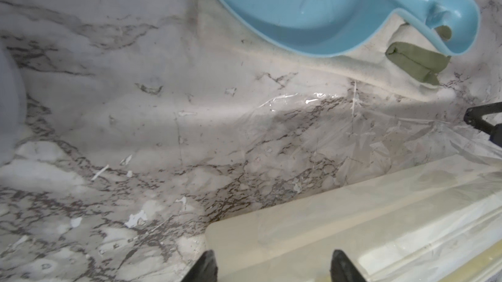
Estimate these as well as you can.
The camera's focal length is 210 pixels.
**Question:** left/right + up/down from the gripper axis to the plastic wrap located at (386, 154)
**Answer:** right by 5.0 in and down by 1.0 in

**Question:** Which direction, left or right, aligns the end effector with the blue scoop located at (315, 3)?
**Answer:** right

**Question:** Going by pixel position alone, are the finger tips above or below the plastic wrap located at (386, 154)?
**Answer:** below

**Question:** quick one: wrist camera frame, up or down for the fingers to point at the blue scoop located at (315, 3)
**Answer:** up

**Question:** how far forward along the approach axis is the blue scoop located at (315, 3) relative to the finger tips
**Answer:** 4.3 in

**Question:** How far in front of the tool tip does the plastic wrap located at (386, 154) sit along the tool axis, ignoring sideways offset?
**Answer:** 5.2 in

